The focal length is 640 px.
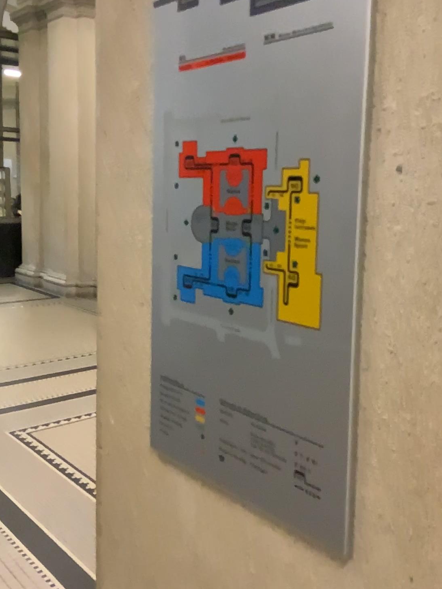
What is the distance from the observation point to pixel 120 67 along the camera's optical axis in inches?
43.3

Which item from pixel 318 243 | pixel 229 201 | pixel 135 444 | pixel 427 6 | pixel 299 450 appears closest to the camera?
pixel 427 6

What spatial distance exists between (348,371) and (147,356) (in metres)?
0.44

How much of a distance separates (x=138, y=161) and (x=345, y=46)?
0.46 metres

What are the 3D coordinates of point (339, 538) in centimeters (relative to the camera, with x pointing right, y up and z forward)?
(15, -30, 80)

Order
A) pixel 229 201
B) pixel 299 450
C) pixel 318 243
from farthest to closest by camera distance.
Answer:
pixel 229 201
pixel 299 450
pixel 318 243

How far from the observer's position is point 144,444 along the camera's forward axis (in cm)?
114

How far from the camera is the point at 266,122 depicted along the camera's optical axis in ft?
2.71

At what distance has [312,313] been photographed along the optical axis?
0.80 m

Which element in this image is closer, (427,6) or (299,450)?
(427,6)

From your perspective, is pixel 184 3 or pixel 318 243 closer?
pixel 318 243

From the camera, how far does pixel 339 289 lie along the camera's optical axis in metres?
0.76

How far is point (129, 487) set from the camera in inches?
47.4

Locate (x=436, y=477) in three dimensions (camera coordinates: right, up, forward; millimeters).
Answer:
(231, -196, 698)

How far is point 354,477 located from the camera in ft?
2.57

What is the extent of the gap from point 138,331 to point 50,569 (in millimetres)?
2044

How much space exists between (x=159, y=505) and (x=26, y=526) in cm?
224

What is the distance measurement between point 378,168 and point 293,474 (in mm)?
409

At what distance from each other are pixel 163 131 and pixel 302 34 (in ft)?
1.02

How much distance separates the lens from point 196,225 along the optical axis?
954 mm

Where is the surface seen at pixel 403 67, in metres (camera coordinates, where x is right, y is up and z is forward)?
(0.20, 0.24, 0.67)

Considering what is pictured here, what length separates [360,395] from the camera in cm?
76

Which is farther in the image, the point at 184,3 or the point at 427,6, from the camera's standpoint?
the point at 184,3
